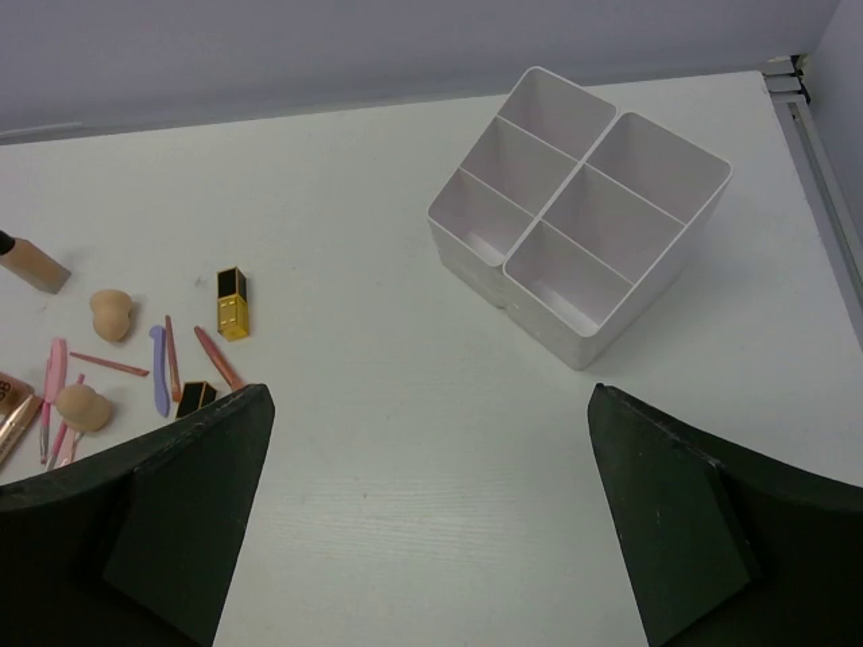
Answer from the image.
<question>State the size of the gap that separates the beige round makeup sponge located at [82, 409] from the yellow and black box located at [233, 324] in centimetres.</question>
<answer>12.1 cm</answer>
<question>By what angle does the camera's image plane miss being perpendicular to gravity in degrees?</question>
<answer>30 deg</answer>
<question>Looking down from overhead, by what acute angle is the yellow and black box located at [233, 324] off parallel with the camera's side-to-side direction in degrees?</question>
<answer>78 deg</answer>
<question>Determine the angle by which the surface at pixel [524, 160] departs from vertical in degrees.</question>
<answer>0 deg</answer>
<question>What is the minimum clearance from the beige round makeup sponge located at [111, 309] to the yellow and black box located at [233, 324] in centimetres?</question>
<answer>9.8 cm</answer>
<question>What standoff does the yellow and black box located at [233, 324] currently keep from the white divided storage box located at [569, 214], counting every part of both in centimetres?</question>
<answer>20.1 cm</answer>
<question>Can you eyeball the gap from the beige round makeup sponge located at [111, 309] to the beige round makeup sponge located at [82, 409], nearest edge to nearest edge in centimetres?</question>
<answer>6.5 cm</answer>
